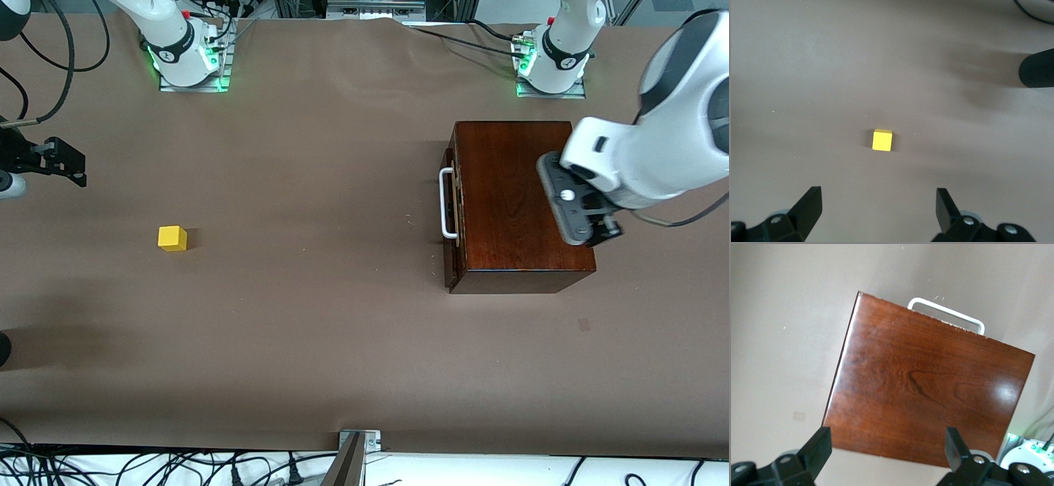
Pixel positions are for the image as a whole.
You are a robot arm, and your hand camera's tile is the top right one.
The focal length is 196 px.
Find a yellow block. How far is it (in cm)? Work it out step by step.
Pixel: (881, 140)
Endpoints: (881, 151), (883, 130)
Size in pixels = √((883 − 881)² + (151 − 130)²) = 21 px
Actual size ≈ 5.8 cm
Distance from the camera = focal length × actual size / size in pixels = 196 × 5.8 / 21 = 54.1 cm
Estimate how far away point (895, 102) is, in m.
0.56
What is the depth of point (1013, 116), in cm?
57.3
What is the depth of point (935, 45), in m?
0.54
